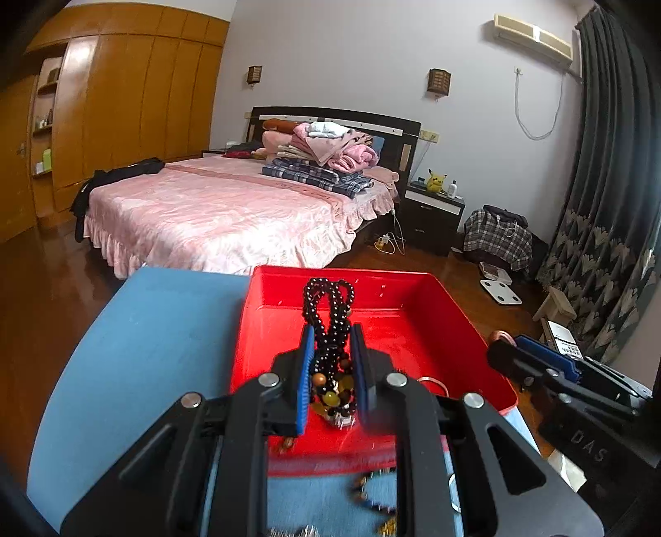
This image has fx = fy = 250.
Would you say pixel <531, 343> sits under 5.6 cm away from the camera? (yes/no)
No
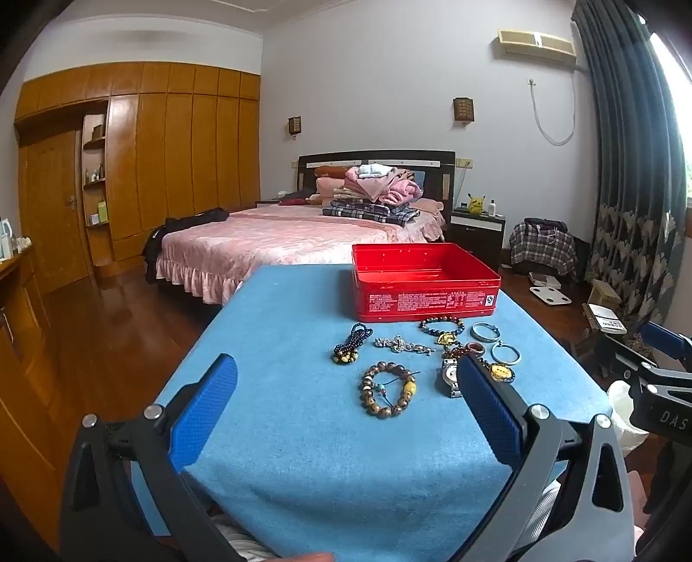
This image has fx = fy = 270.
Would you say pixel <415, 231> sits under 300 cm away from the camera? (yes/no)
Yes
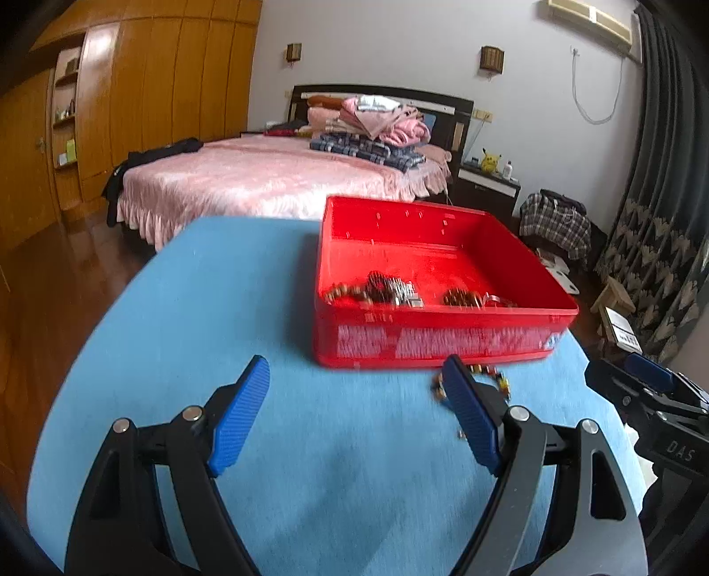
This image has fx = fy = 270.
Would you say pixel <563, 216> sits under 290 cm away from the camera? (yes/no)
Yes
